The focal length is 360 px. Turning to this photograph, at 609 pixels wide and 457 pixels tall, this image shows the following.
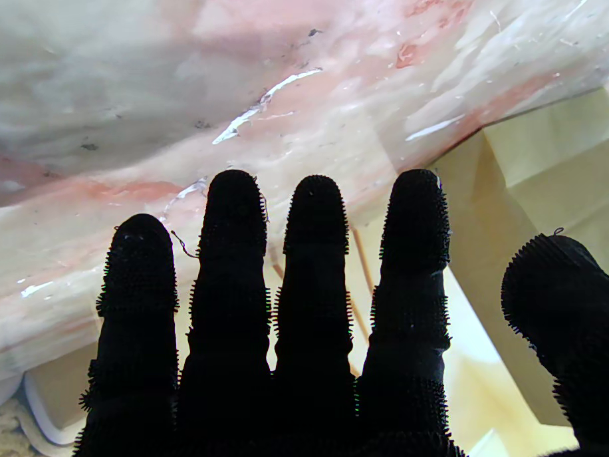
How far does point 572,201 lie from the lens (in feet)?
1.00

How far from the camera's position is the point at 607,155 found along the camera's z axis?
342mm

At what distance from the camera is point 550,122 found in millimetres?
330

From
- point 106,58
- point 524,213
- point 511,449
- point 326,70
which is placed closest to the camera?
point 106,58

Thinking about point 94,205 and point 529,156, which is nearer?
point 94,205

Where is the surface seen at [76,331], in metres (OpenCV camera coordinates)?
(-0.208, 0.094, 0.330)

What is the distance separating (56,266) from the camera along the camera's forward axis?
0.16 m

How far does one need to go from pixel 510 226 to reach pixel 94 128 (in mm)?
311

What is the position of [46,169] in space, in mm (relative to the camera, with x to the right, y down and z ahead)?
(-69, -16, 97)

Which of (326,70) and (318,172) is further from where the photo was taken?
(318,172)

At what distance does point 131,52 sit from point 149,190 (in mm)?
68

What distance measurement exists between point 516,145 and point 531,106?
3.8 centimetres

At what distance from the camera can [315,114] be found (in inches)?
5.43

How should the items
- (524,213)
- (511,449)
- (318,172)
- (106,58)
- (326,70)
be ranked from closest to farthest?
(106,58) < (326,70) < (318,172) < (524,213) < (511,449)

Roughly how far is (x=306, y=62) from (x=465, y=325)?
0.73 m

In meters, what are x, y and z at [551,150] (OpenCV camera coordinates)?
(0.219, -0.069, 0.320)

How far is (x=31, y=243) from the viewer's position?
13.1cm

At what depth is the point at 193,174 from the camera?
13.9 centimetres

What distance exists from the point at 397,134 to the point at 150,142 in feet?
0.47

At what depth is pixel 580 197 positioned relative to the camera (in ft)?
1.02

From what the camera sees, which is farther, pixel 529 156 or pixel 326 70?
pixel 529 156

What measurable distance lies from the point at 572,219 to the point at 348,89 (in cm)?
26.9

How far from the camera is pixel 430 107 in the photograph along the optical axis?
0.627 ft
